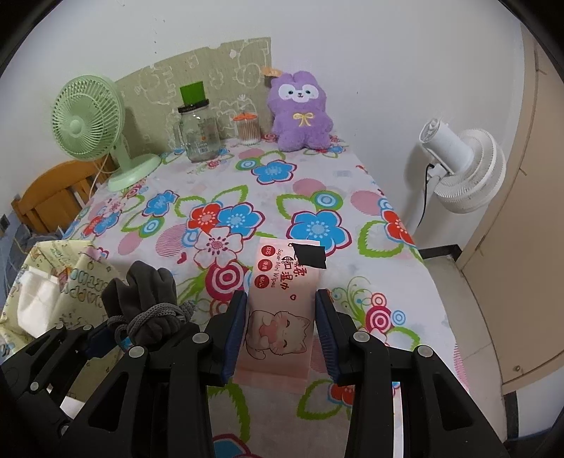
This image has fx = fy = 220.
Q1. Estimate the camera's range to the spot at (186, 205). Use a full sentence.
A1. The camera depth at the spot at (186, 205) is 337 millimeters.

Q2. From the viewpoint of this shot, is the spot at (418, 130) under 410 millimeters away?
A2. No.

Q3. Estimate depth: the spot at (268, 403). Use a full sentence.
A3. The z-distance from the camera to the spot at (268, 403) is 142 millimeters.

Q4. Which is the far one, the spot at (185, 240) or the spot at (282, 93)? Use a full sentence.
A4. Measured from the camera, the farther of the spot at (185, 240) and the spot at (282, 93) is the spot at (282, 93).

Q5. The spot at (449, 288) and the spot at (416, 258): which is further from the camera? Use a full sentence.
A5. In this photo, of the spot at (449, 288) and the spot at (416, 258), the more distant one is the spot at (449, 288).

